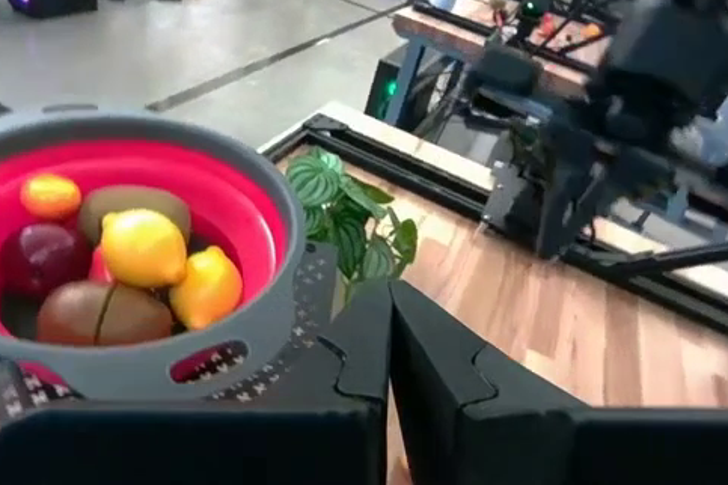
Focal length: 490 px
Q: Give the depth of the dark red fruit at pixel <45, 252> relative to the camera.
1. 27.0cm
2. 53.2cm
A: 1.
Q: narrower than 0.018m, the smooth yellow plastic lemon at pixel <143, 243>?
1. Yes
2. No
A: 2.
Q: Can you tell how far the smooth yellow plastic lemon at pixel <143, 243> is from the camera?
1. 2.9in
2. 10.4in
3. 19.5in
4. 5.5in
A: 2.
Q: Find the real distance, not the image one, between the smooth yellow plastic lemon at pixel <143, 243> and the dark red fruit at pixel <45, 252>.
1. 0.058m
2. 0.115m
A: 1.
